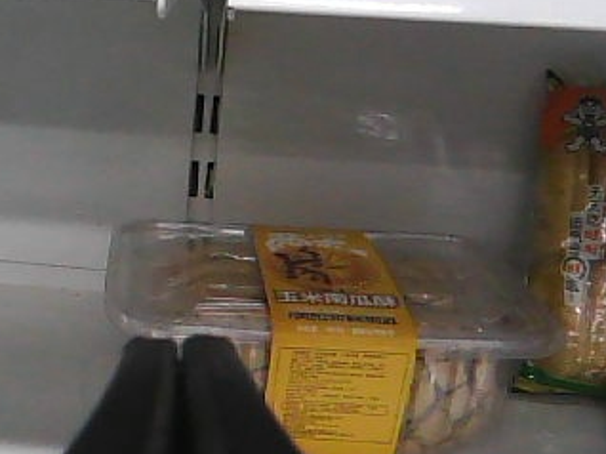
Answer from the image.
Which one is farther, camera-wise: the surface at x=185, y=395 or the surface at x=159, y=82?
the surface at x=159, y=82

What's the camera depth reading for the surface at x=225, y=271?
53.5cm

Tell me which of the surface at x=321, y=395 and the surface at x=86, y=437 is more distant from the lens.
the surface at x=321, y=395

